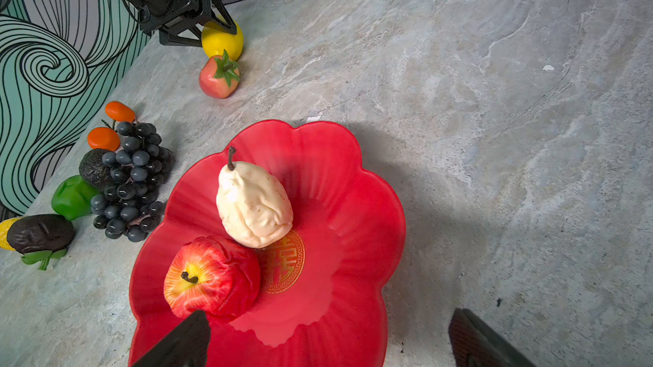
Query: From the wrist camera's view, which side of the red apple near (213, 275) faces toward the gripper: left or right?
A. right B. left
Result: A
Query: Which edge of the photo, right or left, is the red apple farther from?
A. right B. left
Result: A
